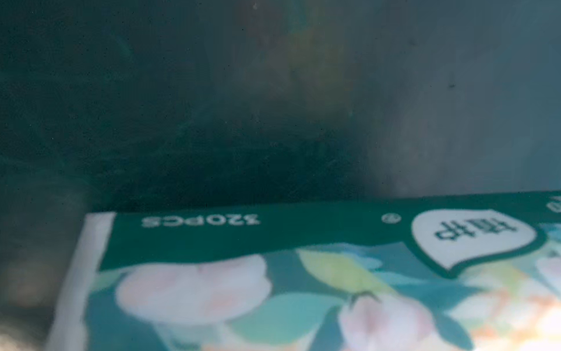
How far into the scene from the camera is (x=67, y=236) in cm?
8.9

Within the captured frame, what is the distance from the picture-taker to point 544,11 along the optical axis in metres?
0.158

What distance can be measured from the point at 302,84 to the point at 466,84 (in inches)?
2.93

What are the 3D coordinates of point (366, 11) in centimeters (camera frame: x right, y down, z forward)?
(2.4, -4.1, 11.2)

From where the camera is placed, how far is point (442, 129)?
0.475 feet

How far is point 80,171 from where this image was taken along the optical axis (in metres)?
0.087

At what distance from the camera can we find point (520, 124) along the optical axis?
0.575 ft

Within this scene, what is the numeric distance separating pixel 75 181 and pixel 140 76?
0.024 m

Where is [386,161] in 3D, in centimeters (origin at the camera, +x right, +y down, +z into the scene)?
(3.7, -0.4, 13.4)

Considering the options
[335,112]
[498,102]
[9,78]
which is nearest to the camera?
[9,78]

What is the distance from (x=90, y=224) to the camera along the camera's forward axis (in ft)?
0.273

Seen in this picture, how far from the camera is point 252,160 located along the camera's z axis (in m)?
0.107

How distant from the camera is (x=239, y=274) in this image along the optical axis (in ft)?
0.225

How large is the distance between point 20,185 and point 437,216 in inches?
3.43

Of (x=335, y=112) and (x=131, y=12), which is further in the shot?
(x=335, y=112)

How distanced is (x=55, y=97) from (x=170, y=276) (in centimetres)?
3.9

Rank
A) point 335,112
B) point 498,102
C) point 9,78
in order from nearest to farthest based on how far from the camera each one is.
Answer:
1. point 9,78
2. point 335,112
3. point 498,102

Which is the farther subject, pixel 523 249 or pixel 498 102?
pixel 498 102

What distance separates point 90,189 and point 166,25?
35 mm

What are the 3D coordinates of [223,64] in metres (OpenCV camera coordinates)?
(-0.012, -0.022, 0.096)

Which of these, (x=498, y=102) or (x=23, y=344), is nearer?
(x=23, y=344)

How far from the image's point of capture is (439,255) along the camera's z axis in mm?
77

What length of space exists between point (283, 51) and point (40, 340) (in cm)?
8.4
